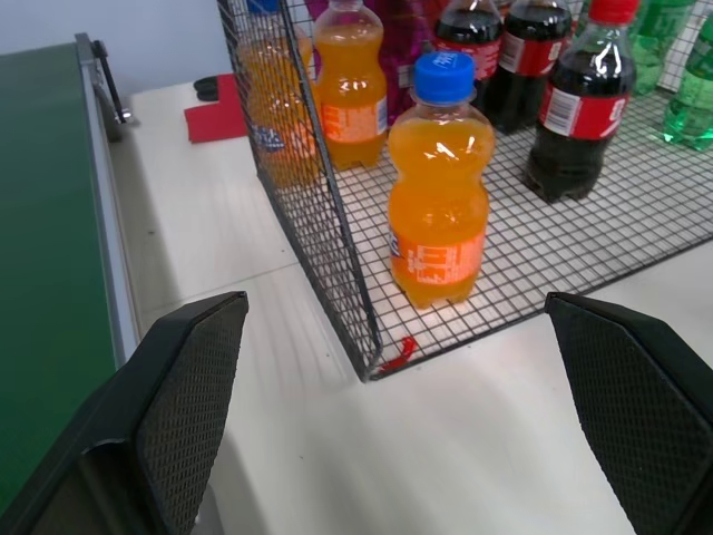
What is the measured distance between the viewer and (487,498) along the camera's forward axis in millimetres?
233

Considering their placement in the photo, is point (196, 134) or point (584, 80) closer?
point (584, 80)

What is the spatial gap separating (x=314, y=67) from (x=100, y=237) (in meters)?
0.221

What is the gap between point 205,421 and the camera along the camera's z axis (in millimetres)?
76

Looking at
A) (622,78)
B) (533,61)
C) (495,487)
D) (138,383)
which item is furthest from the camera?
(533,61)

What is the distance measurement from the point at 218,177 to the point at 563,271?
0.333 m

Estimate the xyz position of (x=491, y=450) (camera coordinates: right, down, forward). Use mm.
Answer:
(78, 104, 251)

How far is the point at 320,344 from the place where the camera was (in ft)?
1.011

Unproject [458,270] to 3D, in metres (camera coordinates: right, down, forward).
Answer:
(0.066, 0.001, 0.283)

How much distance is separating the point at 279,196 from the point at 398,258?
0.467 ft

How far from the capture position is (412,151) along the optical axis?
0.240 m

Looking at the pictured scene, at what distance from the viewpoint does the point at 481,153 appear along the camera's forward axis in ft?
0.786

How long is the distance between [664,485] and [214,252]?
359 millimetres

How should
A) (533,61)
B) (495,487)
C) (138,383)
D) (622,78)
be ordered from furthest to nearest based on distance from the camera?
(533,61) > (622,78) > (495,487) > (138,383)

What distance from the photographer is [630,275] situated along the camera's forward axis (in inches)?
13.29

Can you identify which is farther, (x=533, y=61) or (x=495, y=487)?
(x=533, y=61)

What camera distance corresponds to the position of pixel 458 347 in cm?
30.1

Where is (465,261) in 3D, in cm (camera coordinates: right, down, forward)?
(6.9, -0.5, 28.1)

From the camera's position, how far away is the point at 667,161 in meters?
0.437

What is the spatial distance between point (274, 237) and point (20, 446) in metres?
0.241

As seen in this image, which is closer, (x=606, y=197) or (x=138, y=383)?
(x=138, y=383)

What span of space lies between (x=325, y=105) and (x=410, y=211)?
0.578 ft

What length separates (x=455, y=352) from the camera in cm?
29.8
